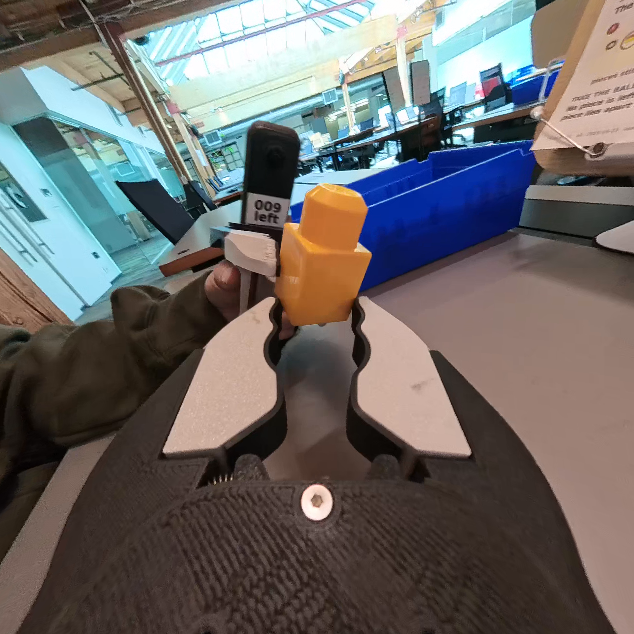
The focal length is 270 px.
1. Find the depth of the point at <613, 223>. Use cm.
about 30.7 cm
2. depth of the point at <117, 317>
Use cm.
about 28.3 cm
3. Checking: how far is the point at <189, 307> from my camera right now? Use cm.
about 27.2 cm
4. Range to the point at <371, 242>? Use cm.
about 31.3 cm
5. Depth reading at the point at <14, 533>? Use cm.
about 21.2 cm
